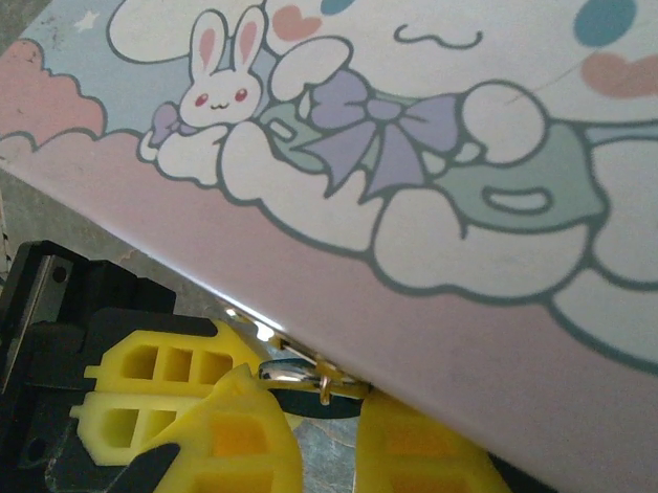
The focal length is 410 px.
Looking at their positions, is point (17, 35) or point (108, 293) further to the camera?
point (17, 35)

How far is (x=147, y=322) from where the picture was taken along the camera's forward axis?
13.2cm

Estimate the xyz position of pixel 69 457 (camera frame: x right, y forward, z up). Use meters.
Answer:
(-0.073, 0.115, -0.060)

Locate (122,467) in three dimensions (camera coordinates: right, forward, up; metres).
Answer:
(-0.058, 0.115, -0.062)

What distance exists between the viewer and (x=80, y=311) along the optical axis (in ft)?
0.51

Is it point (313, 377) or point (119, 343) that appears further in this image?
point (119, 343)

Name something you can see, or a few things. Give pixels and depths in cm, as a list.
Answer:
- padlock (312,405): 9.0 cm

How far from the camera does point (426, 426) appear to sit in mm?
71

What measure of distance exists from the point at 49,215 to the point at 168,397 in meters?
0.34

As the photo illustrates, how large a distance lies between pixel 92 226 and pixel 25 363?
0.791ft

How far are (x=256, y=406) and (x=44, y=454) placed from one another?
0.312 feet

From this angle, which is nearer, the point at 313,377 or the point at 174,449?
the point at 174,449

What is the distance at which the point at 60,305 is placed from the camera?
15.1 centimetres

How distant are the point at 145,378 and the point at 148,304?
0.06 meters

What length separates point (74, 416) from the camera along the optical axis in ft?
0.39

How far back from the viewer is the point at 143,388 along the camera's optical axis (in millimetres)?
122

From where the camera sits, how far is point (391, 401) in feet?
0.25

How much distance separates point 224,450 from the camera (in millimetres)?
72
